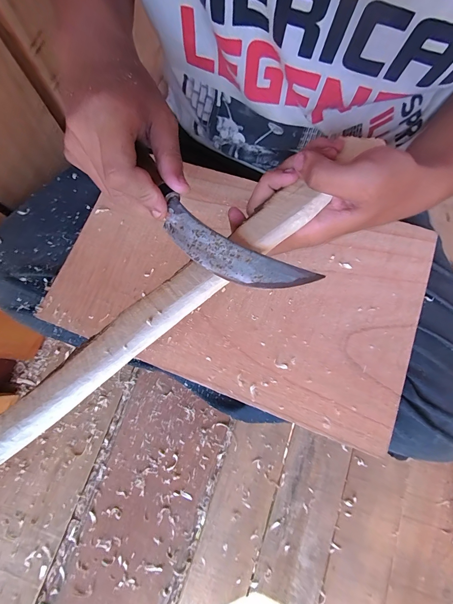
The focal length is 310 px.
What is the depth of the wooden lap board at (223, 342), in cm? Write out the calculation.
Opposite edges: (90, 213), (413, 345)
True span ≈ 32.7 cm
Apparent span = √((413 − 90)² + (345 − 213)²) = 349 px
Depth = focal length × true span ÷ apparent span = 310 × 32.7 ÷ 349 = 29.0 cm
